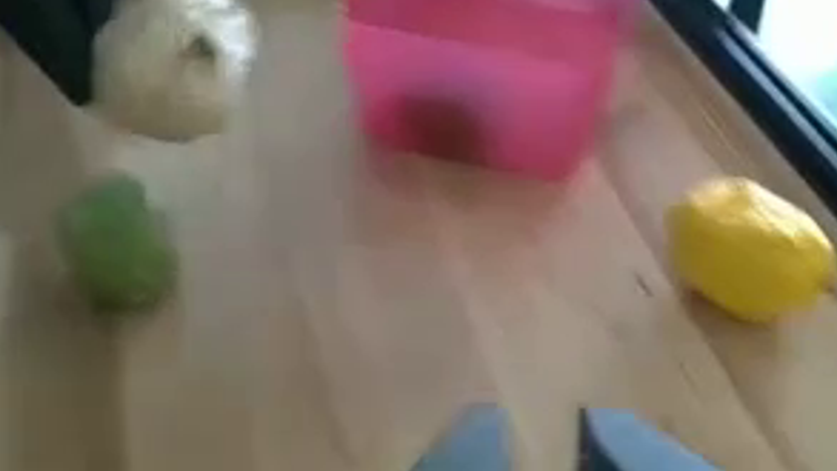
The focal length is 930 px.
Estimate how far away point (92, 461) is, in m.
0.32
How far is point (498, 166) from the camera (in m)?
0.44
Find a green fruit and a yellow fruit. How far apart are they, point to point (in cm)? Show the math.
Green fruit: pixel (118, 252), depth: about 34.9 cm
Yellow fruit: pixel (752, 255), depth: about 35.5 cm
Difference in the image plane: about 24.0 cm
Depth difference = 35.5 - 34.9 = 0.6 cm
Straight-line distance = sqrt(difference in the image plane^2 + depth difference^2) = sqrt(24.0^2 + 0.6^2) = 24.0 cm
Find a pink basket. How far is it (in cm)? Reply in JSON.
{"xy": [492, 1], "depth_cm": 54.4}
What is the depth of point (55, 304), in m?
0.37
